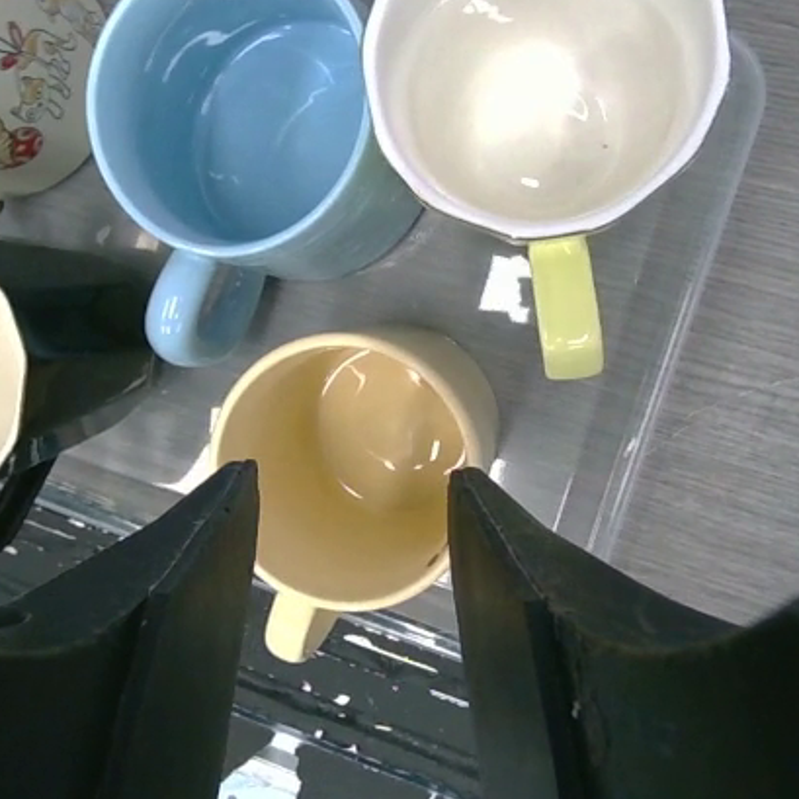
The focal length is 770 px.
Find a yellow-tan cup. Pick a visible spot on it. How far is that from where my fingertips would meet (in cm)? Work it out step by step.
Where the fingertips would meet: pixel (351, 482), depth: about 14.9 cm
Yellow-tan cup: pixel (356, 471), depth: about 30.9 cm
Ahead = object depth - fingertip depth = 30.9 - 14.9 = 16.0 cm
Right of the fingertips: about 0.0 cm
Down from the fingertips: about 1.5 cm
Distance = sqrt(ahead^2 + right^2 + down^2) = sqrt(16.0^2 + 0.0^2 + 1.5^2) = 16.1 cm
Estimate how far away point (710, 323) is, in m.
0.28
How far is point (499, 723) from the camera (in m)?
0.09
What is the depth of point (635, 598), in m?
0.08
